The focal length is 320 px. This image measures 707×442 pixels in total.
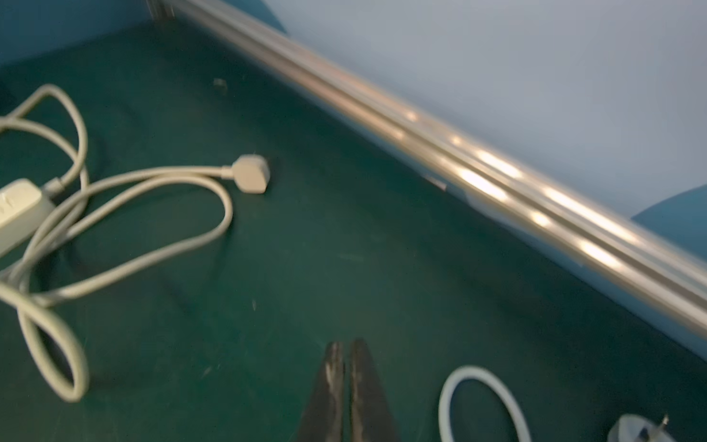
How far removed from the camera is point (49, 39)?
48.1cm

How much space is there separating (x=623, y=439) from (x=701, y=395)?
0.296ft

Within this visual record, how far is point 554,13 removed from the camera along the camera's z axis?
8.95 inches

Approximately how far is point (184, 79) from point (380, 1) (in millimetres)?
326

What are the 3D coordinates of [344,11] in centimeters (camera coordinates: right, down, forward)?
(-1.0, -22.1, 34.0)

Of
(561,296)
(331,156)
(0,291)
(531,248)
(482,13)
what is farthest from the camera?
(331,156)

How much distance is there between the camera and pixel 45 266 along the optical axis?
0.28m

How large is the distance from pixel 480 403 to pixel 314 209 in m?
0.21

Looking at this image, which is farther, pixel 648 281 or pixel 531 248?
pixel 531 248

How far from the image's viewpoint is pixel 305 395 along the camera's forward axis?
243 millimetres

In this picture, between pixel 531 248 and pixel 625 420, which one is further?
pixel 531 248

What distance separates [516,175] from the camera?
26.6 centimetres

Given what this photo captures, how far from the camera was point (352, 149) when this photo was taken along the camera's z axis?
15.64 inches

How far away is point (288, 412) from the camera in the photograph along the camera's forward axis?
237 millimetres

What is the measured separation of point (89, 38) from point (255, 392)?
0.64 metres

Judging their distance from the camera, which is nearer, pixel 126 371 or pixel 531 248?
pixel 126 371

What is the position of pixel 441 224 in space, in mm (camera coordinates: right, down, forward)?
(91, 0, 341)

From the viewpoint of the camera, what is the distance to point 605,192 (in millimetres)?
274

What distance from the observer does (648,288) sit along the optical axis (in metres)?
0.23

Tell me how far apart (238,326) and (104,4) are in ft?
1.99

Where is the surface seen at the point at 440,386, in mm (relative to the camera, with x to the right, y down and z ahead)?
(64, 112, 255)

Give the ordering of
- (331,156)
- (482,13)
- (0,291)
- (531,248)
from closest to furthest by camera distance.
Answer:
(0,291), (482,13), (531,248), (331,156)

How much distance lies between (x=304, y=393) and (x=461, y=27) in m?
0.31
